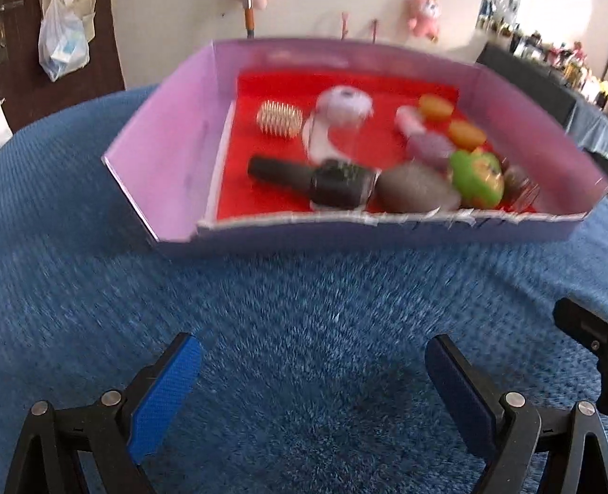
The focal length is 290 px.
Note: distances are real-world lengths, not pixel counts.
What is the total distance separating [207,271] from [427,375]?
0.395 feet

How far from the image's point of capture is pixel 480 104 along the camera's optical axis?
10.90 inches

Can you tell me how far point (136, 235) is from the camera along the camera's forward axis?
0.159 metres

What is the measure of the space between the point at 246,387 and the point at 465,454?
0.340ft

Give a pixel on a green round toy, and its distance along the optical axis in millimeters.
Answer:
(478, 172), 163 millimeters

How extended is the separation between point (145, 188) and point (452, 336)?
6.69 inches

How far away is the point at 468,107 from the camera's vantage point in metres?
0.293

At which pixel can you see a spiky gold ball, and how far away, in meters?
(280,119), 0.216 meters

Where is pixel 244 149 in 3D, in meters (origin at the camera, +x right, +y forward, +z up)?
(-0.046, 0.214, 0.075)

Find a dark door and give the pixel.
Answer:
[12,39]

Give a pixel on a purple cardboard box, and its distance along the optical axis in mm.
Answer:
[162,134], 148 mm

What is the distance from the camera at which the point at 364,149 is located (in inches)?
8.79

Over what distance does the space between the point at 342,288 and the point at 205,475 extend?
0.356ft

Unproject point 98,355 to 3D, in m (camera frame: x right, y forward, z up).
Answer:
(-0.103, 0.111, -0.053)

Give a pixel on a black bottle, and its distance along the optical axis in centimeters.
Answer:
(308, 179), 16.5 centimeters

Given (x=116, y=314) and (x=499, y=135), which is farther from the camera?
(x=499, y=135)

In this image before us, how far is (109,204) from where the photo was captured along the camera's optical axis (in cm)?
17.6

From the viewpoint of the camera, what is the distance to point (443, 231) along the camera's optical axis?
13.6 centimetres

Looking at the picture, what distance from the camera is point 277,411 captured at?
10.5 cm

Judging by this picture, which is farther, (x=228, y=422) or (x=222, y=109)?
(x=222, y=109)

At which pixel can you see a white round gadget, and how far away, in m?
(341, 103), 0.229 m

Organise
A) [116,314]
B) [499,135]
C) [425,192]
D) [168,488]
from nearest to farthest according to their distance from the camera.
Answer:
[168,488] < [116,314] < [425,192] < [499,135]

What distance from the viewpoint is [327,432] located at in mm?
100
